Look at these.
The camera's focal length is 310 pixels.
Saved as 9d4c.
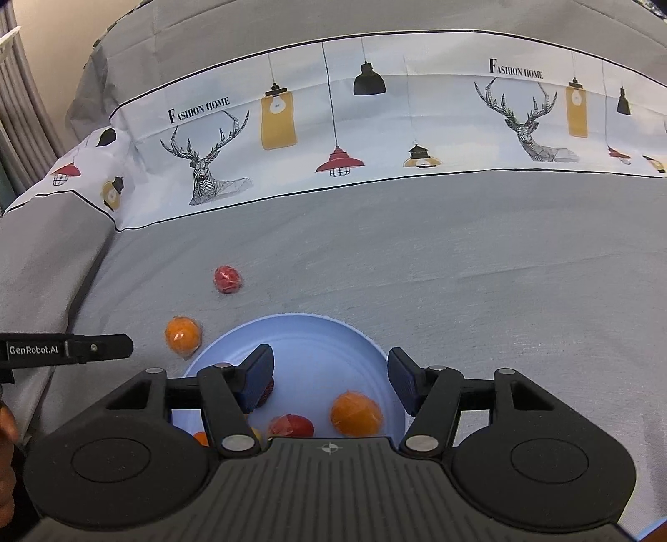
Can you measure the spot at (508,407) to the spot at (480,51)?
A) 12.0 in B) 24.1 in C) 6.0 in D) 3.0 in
B) 24.1 in
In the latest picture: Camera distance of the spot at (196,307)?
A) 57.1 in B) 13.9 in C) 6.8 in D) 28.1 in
B) 13.9 in
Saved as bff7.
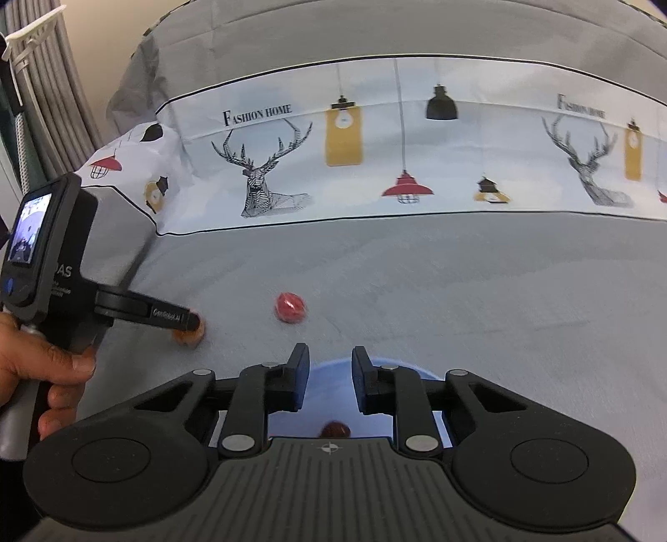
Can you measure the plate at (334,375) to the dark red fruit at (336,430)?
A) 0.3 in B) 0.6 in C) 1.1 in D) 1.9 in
D) 1.9 in
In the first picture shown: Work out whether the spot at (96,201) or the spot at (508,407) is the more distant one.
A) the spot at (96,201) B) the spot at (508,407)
A) the spot at (96,201)
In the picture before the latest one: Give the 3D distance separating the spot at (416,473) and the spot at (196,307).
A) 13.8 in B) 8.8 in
A) 13.8 in
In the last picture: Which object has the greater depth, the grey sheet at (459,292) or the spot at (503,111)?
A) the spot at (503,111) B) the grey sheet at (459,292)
A) the spot at (503,111)
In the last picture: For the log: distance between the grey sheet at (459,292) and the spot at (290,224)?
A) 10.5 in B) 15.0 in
A) 10.5 in
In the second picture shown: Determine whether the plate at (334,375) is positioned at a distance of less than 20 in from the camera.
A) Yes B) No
A) Yes
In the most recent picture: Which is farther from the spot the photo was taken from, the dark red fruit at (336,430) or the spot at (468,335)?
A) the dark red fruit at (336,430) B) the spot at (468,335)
B) the spot at (468,335)
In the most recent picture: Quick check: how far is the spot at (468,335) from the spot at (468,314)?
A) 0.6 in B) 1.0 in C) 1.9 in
B) 1.0 in
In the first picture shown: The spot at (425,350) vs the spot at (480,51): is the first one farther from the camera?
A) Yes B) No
B) No
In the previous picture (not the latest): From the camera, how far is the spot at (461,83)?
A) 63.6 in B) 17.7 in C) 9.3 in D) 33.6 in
B) 17.7 in
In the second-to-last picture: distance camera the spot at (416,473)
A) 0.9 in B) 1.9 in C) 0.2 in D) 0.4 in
B) 1.9 in
